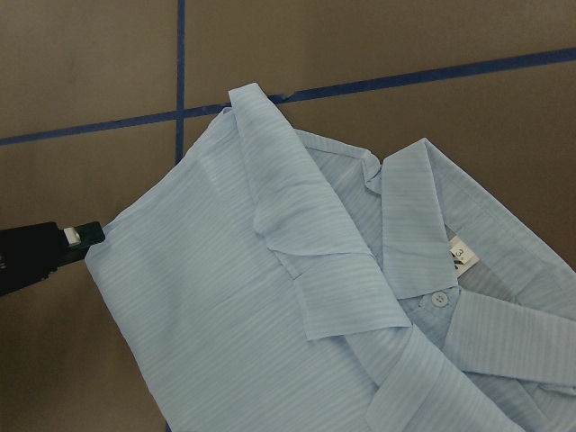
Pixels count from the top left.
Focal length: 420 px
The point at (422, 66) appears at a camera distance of 35 centimetres.
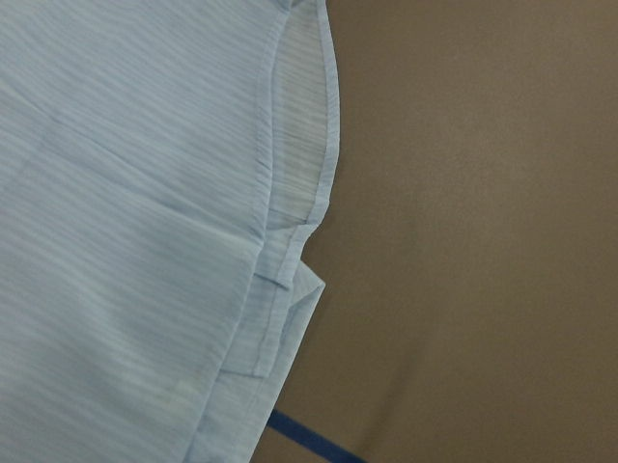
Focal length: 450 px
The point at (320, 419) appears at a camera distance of 25 centimetres.
